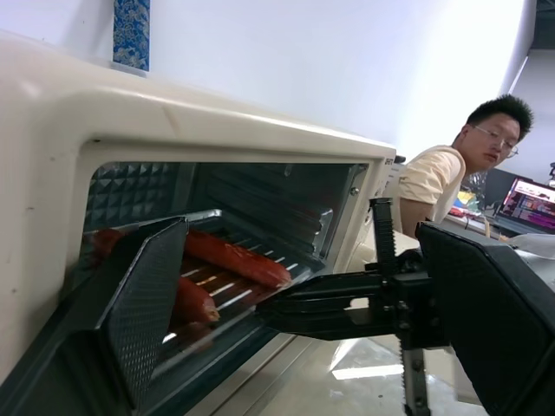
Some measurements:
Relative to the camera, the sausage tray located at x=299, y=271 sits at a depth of 32.8 centimetres.
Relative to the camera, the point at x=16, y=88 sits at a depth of 6.4 centimetres.
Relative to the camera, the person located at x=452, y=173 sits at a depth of 120.6 centimetres.
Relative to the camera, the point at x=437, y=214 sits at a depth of 125.1 centimetres.
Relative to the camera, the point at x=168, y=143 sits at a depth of 8.6 centimetres.
